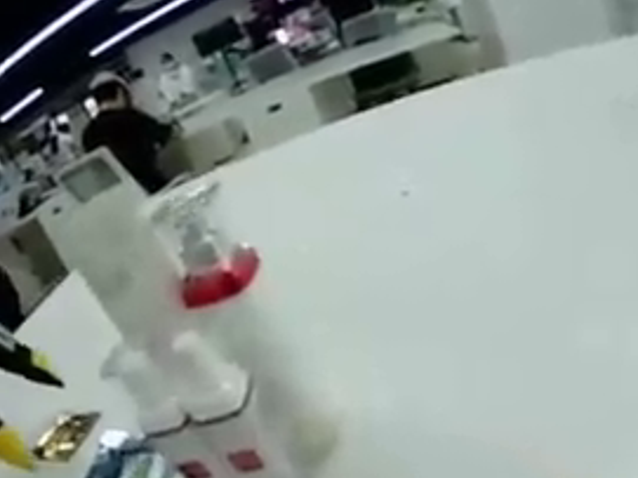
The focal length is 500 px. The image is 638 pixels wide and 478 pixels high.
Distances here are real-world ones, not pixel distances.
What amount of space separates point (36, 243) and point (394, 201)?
3.367m

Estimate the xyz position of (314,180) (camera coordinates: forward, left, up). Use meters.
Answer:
(0.777, 0.007, 0.093)

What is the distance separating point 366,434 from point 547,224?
0.243 meters

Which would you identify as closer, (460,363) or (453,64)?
(460,363)

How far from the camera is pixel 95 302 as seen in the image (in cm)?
69.6

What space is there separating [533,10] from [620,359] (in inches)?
105.22

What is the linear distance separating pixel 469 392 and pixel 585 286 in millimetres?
118

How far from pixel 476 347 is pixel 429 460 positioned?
0.297 ft

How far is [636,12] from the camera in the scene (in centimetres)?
244.4

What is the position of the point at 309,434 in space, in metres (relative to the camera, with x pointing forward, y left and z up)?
(0.262, 0.004, -0.109)

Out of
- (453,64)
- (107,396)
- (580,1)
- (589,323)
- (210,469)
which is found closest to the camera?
(210,469)

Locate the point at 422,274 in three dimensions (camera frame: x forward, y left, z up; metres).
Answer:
(0.407, -0.087, -0.029)

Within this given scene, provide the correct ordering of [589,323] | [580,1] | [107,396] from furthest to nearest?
[580,1] → [107,396] → [589,323]

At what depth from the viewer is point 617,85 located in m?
0.641

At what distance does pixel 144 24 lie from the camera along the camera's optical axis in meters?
4.595

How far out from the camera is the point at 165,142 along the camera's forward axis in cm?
245.5

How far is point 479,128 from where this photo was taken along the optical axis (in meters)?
0.692

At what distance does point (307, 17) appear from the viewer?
4.526 metres

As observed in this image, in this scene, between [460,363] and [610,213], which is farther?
[610,213]

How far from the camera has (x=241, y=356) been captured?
23.2 centimetres

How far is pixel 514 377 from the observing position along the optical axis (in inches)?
10.43

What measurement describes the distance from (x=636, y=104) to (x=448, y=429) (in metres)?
0.546

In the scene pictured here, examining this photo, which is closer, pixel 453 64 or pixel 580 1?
pixel 580 1
